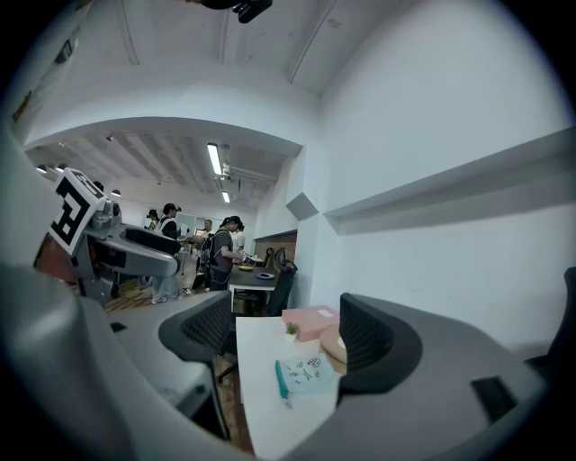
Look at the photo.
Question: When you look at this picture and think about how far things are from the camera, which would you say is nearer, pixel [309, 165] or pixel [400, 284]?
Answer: pixel [400, 284]

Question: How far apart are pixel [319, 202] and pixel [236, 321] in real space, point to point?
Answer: ~95.5 cm

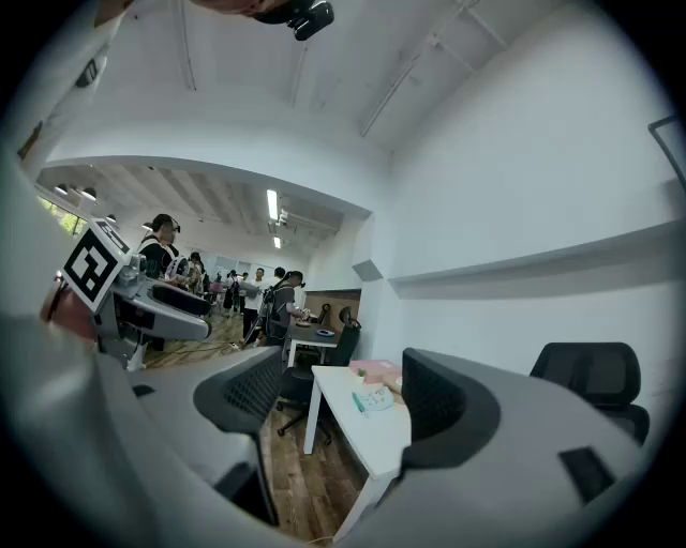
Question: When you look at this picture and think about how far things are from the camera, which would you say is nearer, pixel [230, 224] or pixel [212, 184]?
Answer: pixel [212, 184]

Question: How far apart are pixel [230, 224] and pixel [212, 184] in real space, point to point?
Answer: ~158.1 cm

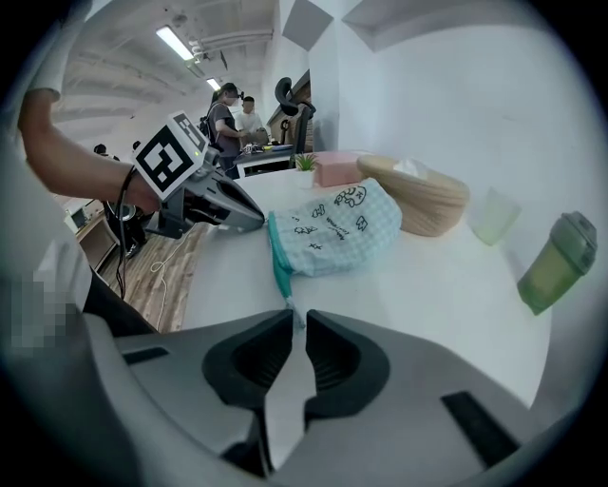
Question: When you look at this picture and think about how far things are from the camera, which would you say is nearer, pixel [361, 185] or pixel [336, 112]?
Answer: pixel [361, 185]

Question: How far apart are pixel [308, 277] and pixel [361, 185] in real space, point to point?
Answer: ~13.8 cm

